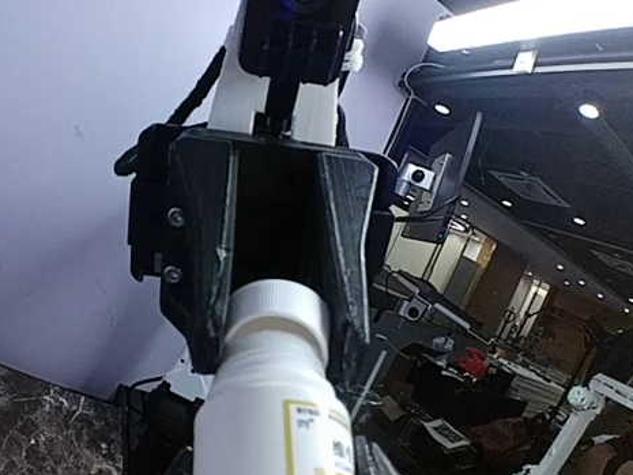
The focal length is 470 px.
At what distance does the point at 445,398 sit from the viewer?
3.436 meters

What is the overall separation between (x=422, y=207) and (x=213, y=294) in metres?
0.786

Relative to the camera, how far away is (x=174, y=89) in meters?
0.690

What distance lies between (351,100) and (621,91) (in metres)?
0.473

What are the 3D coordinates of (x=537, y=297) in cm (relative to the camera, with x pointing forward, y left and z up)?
(517.1, -265.3, -72.5)

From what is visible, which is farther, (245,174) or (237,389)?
(245,174)

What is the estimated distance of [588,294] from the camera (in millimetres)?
5498

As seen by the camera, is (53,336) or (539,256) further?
(539,256)

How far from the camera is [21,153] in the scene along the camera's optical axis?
0.617 m

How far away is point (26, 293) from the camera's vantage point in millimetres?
663

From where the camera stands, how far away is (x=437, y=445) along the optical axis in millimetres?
2871

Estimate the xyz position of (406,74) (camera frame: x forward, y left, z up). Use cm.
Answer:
(83.0, -17.2, 30.3)

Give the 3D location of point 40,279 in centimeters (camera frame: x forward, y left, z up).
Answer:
(66.9, 44.9, -7.3)

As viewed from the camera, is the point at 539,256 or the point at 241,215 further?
the point at 539,256

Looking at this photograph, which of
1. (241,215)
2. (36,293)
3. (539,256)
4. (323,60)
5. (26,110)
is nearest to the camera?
(323,60)

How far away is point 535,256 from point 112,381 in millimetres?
5574

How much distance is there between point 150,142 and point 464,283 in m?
5.427

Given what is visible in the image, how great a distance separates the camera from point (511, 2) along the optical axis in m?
0.546

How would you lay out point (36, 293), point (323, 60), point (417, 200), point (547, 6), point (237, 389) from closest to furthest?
1. point (237, 389)
2. point (323, 60)
3. point (547, 6)
4. point (36, 293)
5. point (417, 200)

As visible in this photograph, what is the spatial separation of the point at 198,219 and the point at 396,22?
821mm

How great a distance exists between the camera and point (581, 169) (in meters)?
4.221

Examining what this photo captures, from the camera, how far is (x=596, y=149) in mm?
3768

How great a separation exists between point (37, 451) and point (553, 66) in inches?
32.51
